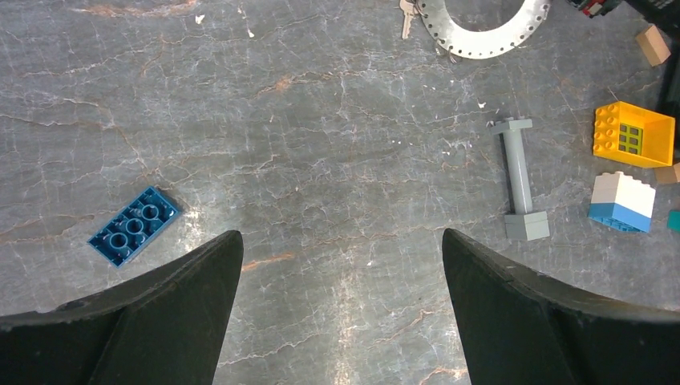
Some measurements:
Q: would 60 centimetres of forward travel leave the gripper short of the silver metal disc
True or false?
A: false
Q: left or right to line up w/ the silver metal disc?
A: right
